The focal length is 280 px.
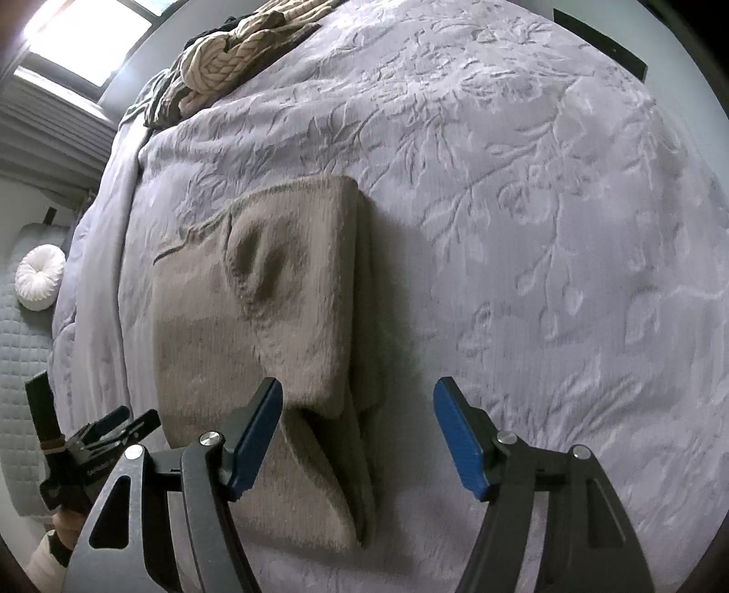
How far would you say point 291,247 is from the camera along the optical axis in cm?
18.1

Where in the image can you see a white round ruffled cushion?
(40, 276)

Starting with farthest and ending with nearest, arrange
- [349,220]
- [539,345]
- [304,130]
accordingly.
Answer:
[304,130] → [349,220] → [539,345]

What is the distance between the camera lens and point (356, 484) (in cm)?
13.8

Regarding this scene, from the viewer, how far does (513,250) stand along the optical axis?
0.139 meters

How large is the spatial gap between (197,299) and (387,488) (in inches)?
8.17

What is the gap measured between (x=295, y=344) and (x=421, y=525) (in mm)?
139

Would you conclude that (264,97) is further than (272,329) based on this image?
Yes

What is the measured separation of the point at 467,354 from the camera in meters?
0.144

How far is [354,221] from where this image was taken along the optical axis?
0.568ft

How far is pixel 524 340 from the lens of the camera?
0.128m

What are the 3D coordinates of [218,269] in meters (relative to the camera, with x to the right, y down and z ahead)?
(-0.119, -0.033, 0.212)

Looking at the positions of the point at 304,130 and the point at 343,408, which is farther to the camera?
the point at 304,130

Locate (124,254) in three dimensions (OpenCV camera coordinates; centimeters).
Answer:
(-47.6, -11.0, 40.7)

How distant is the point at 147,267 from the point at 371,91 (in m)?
0.389

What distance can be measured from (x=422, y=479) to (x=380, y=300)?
0.114m

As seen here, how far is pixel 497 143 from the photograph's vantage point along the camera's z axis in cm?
14.6

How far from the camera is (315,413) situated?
14.7cm
